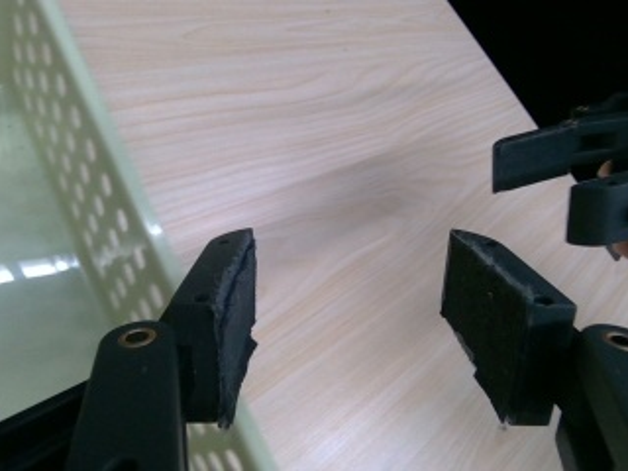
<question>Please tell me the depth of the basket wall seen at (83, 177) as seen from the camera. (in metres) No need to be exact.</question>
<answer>0.17m.</answer>
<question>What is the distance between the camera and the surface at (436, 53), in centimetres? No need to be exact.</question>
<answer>48cm.</answer>
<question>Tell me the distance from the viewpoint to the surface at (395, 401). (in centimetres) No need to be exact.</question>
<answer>26cm.</answer>
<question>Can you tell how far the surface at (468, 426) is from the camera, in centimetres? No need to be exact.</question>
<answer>28cm.</answer>
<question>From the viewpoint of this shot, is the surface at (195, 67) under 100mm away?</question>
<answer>No.</answer>
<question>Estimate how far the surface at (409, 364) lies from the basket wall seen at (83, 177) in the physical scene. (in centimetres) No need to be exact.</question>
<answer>22cm.</answer>
